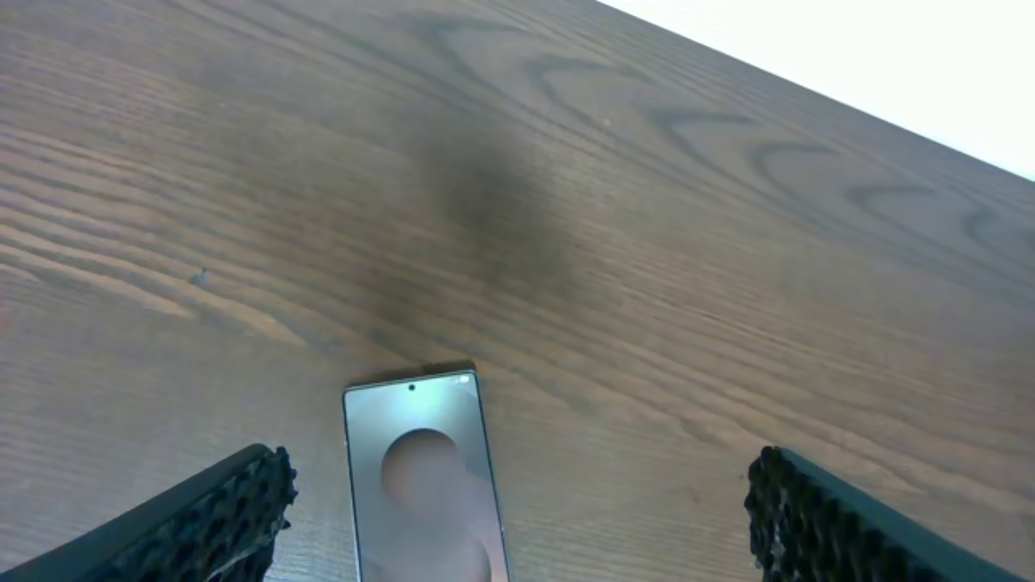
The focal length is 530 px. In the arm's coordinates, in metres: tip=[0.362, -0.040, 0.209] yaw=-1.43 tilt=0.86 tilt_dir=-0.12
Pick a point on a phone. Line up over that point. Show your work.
Phone: pixel (426, 501)
Going straight down, the gripper lands at: (404, 485)
Gap right in the image ~ 0.013 m
Gap up in the image ~ -0.008 m
Image right, in the arm's axes = (cos(yaw), sin(yaw)) = (cos(-1.43), sin(-1.43)) = (0.140, -0.990)
Image up, in the arm's axes = (-sin(yaw), cos(yaw)) = (0.990, 0.140)
Move = gap right * image right + gap up * image up = 0.013 * (0.140, -0.990) + (-0.008) * (0.990, 0.140) = (-0.006, -0.014) m
Target = tip + move = (0.362, -0.040) + (-0.006, -0.014) = (0.356, -0.054) m
Distance to move = sqrt((-0.006)**2 + (-0.014)**2) = 0.015 m
Lined up already (within 0.02 m)? 0.015 < 0.02, so yes
